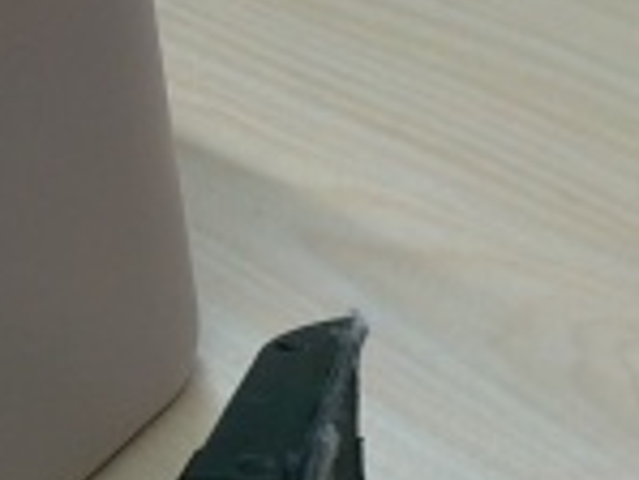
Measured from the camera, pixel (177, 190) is 20.0 centimeters away.
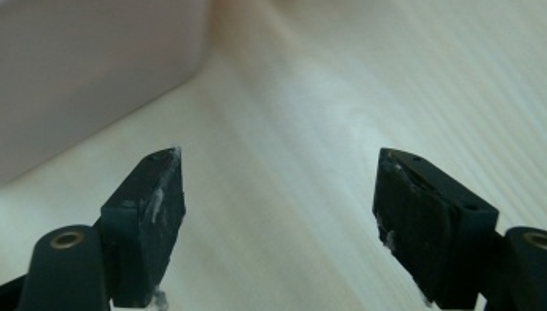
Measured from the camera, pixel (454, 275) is 7.2 centimeters away.
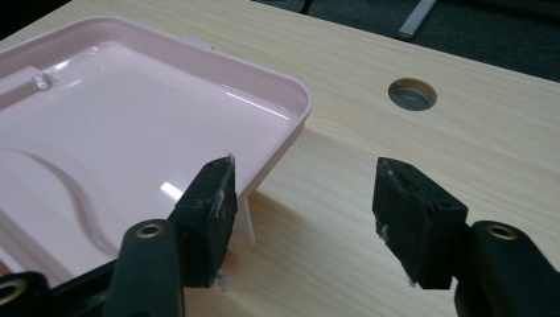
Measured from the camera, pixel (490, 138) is 27.0 centimeters away.
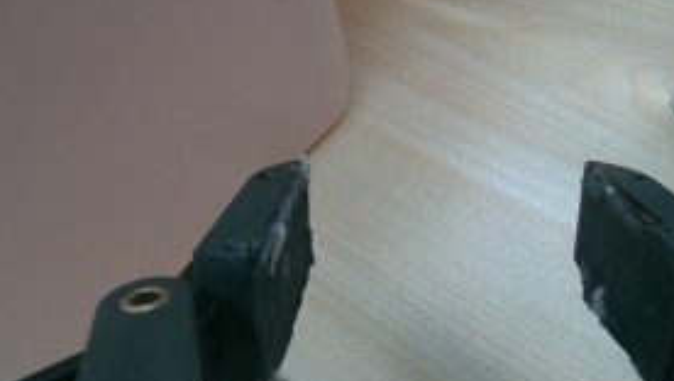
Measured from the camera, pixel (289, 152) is 17.1 centimeters away.
